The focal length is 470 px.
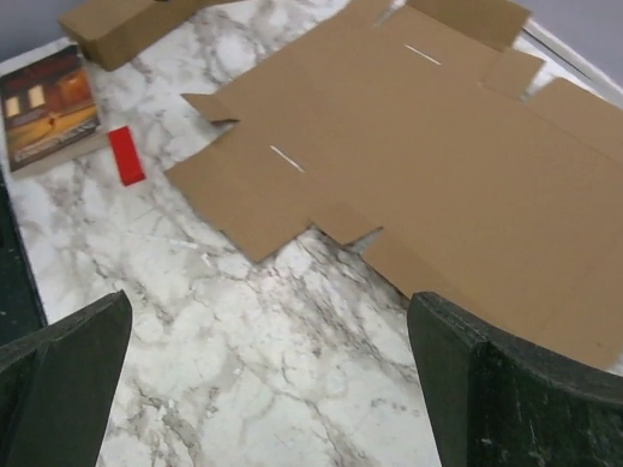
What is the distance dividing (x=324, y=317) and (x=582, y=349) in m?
0.240

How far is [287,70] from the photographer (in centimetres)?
65.9

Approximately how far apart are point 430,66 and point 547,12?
0.186m

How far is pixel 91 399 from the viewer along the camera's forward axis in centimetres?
11.5

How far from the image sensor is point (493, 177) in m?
0.549

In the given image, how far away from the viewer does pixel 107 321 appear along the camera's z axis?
4.95 inches

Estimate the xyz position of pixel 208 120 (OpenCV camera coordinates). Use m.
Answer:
(-0.125, -0.136, 0.569)

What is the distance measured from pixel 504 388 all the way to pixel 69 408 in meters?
0.092

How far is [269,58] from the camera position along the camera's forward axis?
67.4cm

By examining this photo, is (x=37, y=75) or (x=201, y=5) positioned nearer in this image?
(x=37, y=75)

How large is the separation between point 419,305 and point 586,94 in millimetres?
588

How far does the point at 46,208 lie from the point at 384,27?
52.5cm

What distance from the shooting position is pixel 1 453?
7.8cm

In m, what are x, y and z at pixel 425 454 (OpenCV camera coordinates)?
(0.097, 0.189, 0.403)

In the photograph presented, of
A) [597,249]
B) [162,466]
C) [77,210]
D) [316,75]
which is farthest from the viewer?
[316,75]

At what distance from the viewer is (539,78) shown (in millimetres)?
629

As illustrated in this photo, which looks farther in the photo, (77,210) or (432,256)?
(77,210)

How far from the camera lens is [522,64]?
611 millimetres

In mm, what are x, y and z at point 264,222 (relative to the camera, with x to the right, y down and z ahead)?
(-53, -12, 529)

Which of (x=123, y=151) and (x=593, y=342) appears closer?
(x=593, y=342)

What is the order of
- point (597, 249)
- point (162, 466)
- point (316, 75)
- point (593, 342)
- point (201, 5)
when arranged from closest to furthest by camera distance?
point (162, 466) < point (593, 342) < point (597, 249) < point (316, 75) < point (201, 5)

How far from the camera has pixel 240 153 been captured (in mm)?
584

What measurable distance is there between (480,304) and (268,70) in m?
0.420
